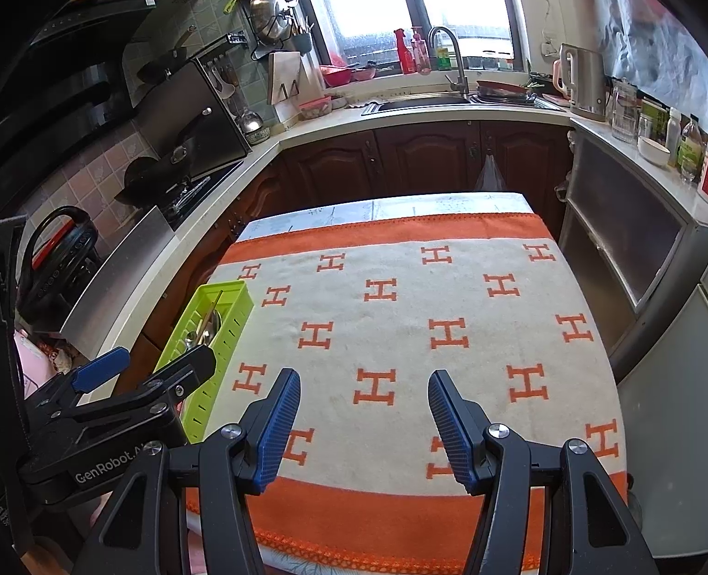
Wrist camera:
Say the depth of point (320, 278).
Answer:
46.3 centimetres
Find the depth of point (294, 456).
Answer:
26.7 centimetres
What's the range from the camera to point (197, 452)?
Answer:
6.8 centimetres
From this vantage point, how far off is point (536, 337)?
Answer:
29.1 centimetres
